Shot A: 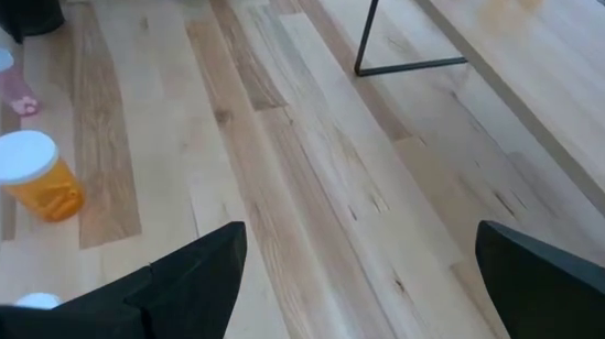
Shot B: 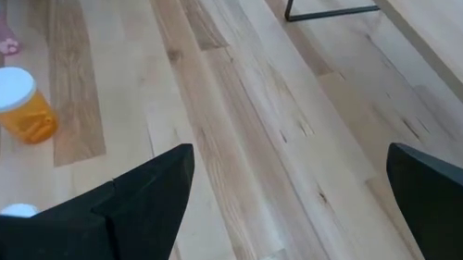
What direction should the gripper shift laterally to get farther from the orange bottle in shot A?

right

